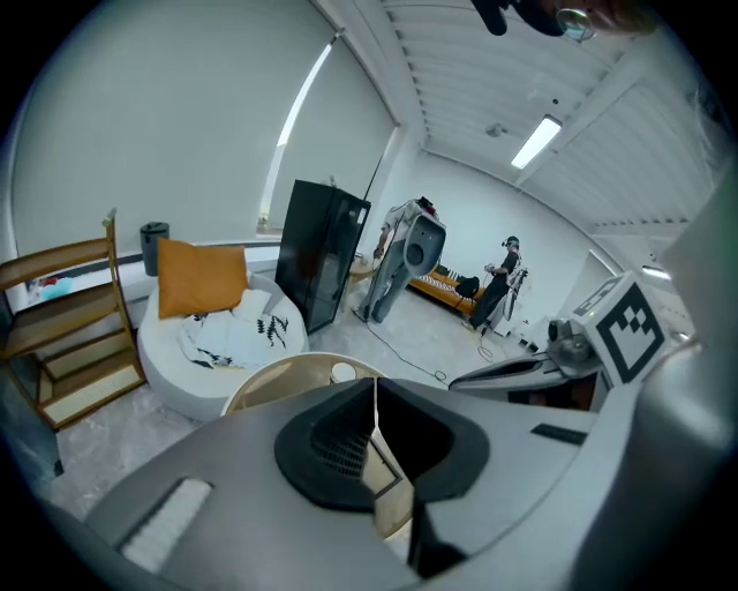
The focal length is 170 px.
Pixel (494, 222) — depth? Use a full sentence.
Looking through the camera, pixel (494, 222) is about 273.0 cm away.

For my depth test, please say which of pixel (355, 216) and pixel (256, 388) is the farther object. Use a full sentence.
Of pixel (355, 216) and pixel (256, 388), the one farther from the camera is pixel (355, 216).

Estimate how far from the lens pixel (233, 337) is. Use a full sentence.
Looking through the camera, pixel (233, 337) is about 77.8 cm away.

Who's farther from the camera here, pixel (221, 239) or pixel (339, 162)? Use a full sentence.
Given pixel (221, 239) and pixel (339, 162), the farther one from the lens is pixel (339, 162).

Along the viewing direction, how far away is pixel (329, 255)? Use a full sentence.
Seen from the camera, pixel (329, 255) lies at a depth of 105.0 cm.

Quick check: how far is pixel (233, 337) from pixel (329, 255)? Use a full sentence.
Measured point to point, pixel (233, 337) and pixel (329, 255) are 72.7 cm apart.

